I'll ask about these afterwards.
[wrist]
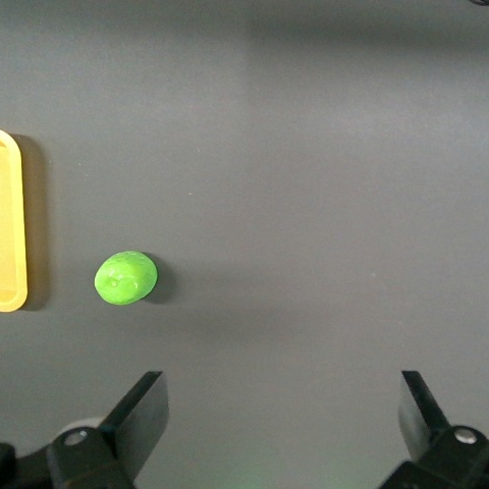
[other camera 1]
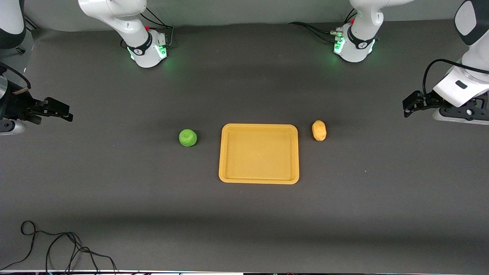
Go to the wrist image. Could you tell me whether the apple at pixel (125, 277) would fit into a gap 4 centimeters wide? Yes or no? No.
